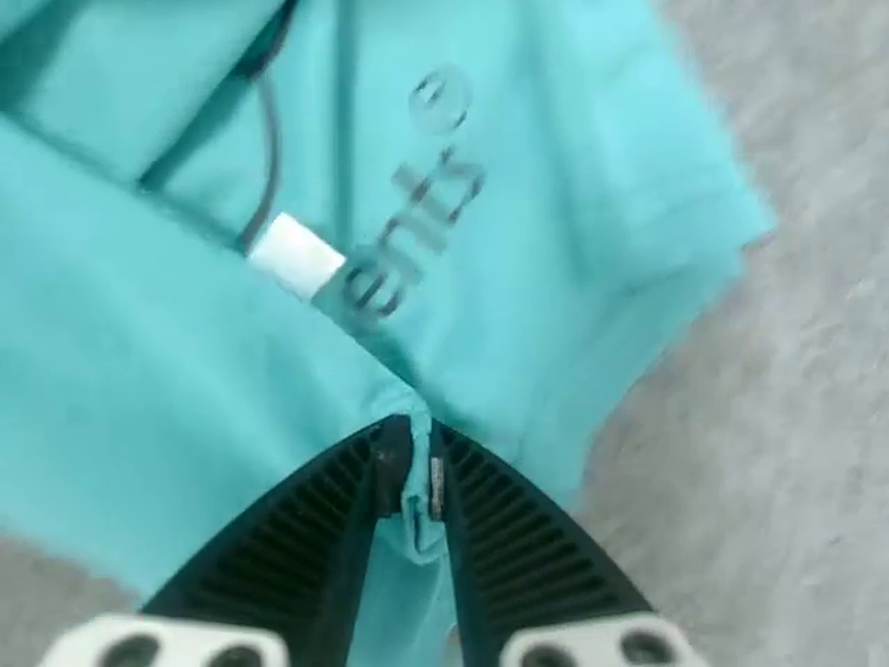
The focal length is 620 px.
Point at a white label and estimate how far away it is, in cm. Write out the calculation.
Position in the image: (297, 256)
Opposite edges: (261, 232), (327, 281)
Apparent size = √((327 - 261)² + (281 - 232)²) = 82 px
Real size ≈ 1.6 cm
Depth = focal length · real size / apparent size = 620 · 1.6 / 82 = 12.1 cm
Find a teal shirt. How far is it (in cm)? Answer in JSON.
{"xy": [210, 278], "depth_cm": 12.2}
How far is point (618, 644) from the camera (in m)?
0.075
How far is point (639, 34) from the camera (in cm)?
12.6
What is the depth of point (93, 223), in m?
0.115
